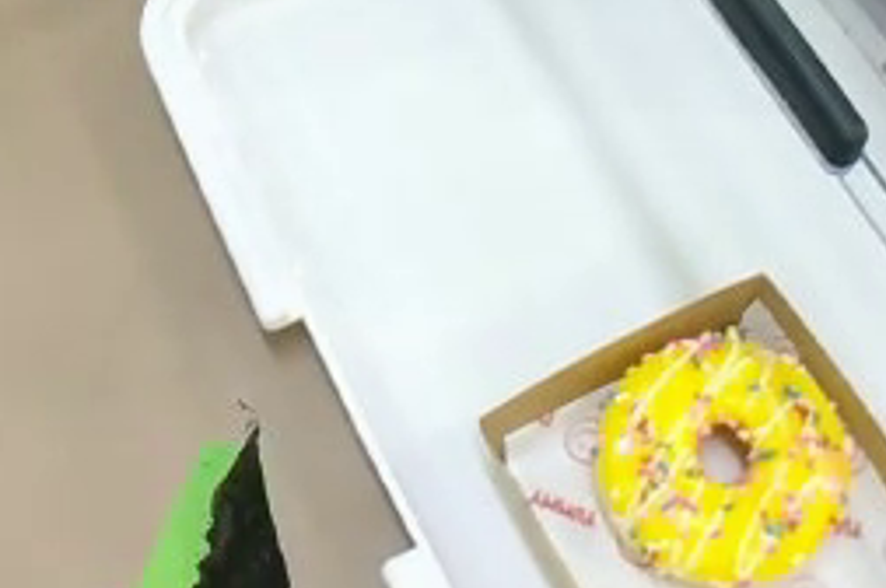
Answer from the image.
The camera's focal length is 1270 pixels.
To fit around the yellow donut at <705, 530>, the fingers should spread 9 cm.
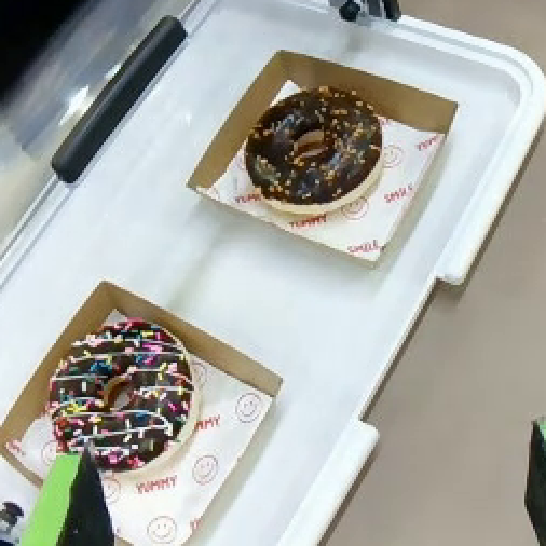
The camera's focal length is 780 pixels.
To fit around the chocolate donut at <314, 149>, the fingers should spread 9 cm.
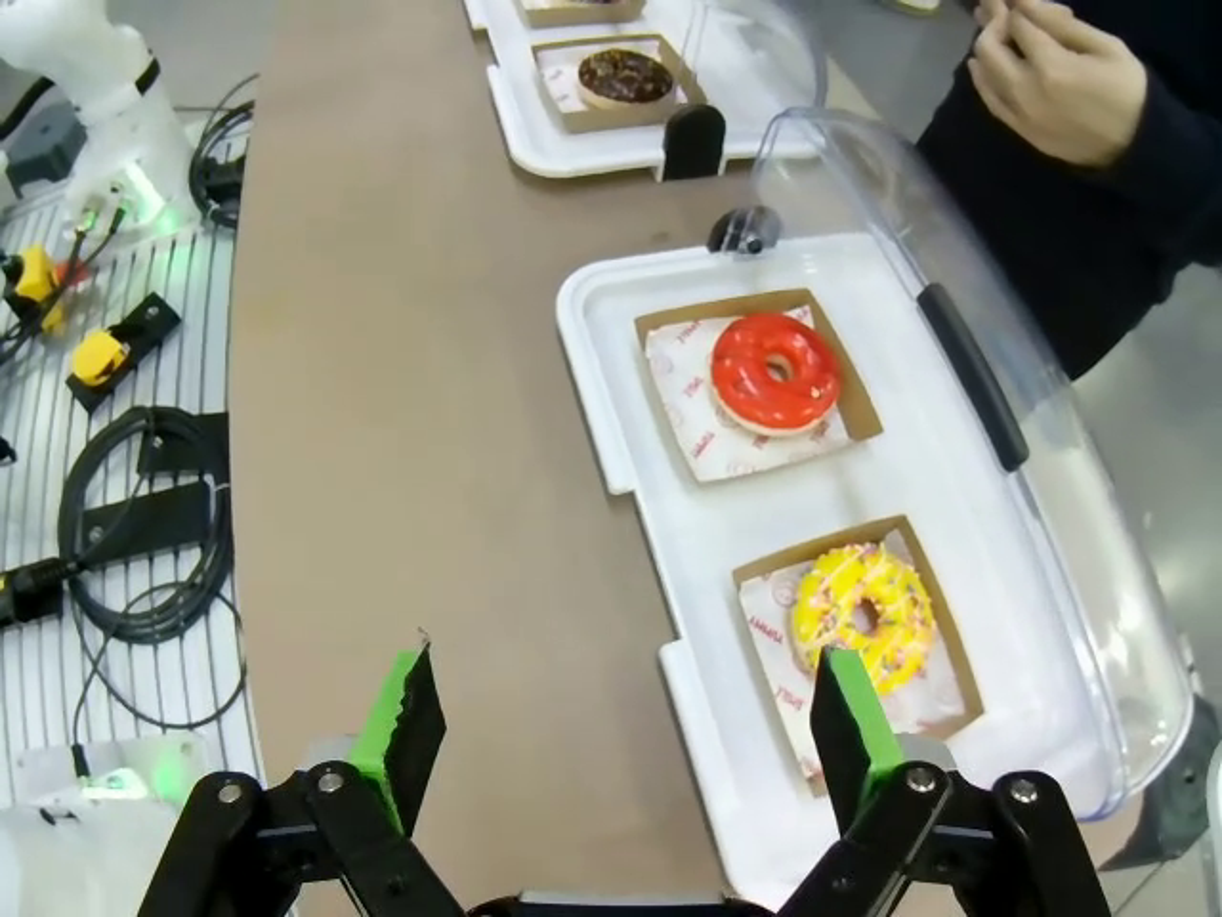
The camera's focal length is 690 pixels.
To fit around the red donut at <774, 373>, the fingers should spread 9 cm.
